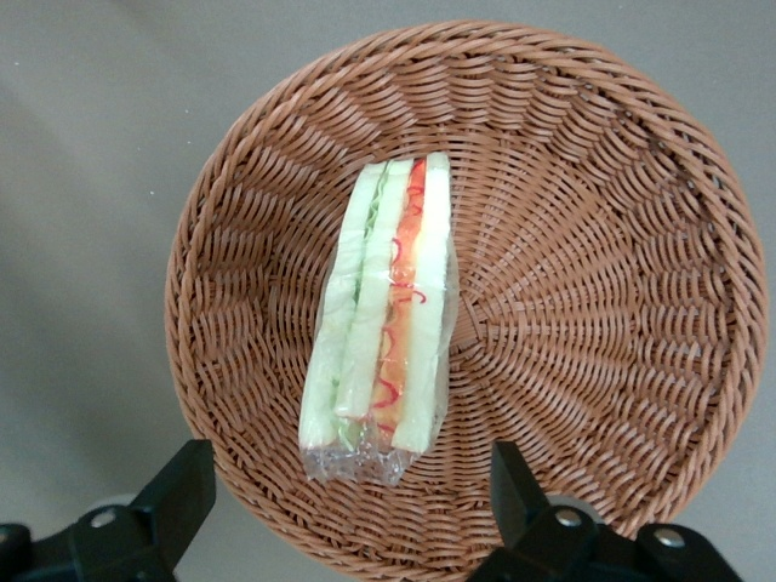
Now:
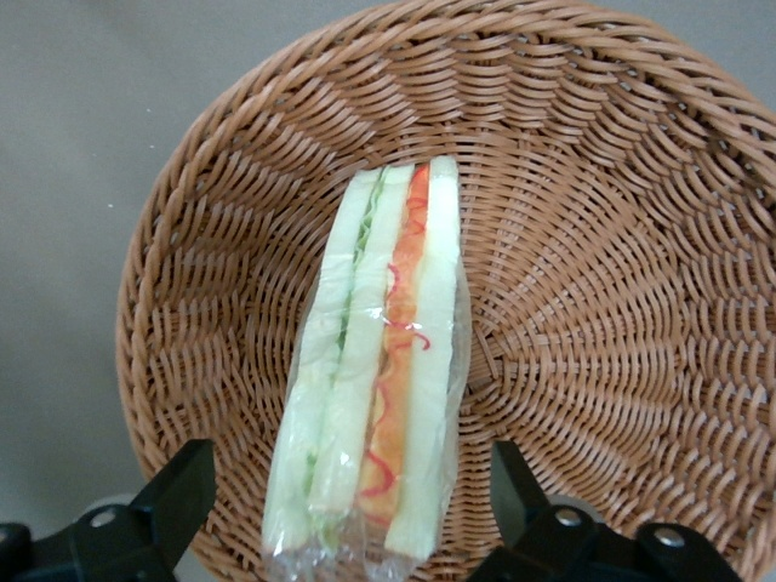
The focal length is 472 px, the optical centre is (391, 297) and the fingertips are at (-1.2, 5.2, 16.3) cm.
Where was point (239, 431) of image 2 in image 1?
[262, 385]
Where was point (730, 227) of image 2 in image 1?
[670, 212]
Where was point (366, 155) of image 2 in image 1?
[373, 151]
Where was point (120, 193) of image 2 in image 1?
[160, 181]
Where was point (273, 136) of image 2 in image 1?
[297, 134]
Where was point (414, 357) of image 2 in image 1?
[413, 308]
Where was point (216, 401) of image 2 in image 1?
[244, 360]
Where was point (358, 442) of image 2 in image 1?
[371, 367]
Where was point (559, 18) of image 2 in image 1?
[529, 43]
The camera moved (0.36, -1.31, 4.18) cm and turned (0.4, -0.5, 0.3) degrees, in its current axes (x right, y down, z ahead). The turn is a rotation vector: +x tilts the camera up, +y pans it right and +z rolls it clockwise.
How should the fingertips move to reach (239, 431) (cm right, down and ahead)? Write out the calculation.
Same point in image 1: (262, 385)
Lens distortion: small
With the camera's turn undone = (262, 385) rotated by (-0.4, 0.5, -0.3) degrees = (267, 389)
Parallax in y = 389 − 431 = -42 px
Pixels from centre = 389 − 297 = 92 px
Depth = (focal length × move down − pixels from centre × move ahead) / parallax = (472 × (-1.31) − 92 × 4.18) / (-42) = (-618.32 − 384.56) / (-42) = -1002.88 / (-42) = 23.9 cm
Right of the camera = (x − centre x) × depth / focal length = (239 − 391) × 23.9 / 472 = -7.7 cm
Down from the camera = (y − centre y) × depth / focal length = (431 − 297) × 23.9 / 472 = 6.8 cm
Offset = (right, down, depth) − fingertips = (-7.7, 6.8, 23.9) − (-1.2, 5.2, 16.3) = (-6.5, 1.6, 7.6) cm
Between the fingers? no
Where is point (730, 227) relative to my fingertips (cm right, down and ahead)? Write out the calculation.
Same point in image 1: (670, 212)
Lens distortion: small
With the camera's turn undone = (670, 212) rotated by (-0.4, 0.5, -0.3) degrees = (675, 213)
Parallax in x = 675 − 730 = -55 px
Pixels from centre = 675 − 391 = 284 px
Depth = (focal length × move right − pixels from centre × move ahead) / parallax = (472 × 0.36 − 284 × 4.18) / (-55) = (169.92 − 1187.12) / (-55) = -1017.2 / (-55) = 18.5 cm
Right of the camera = (x − centre x) × depth / focal length = (730 − 391) × 18.5 / 472 = 13.3 cm
Down from the camera = (y − centre y) × depth / focal length = (227 − 297) × 18.5 / 472 = -2.7 cm
Offset = (right, down, depth) − fingertips = (13.3, -2.7, 18.5) − (-1.2, 5.2, 16.3) = (14.5, -7.9, 2.2) cm
Between the fingers? no
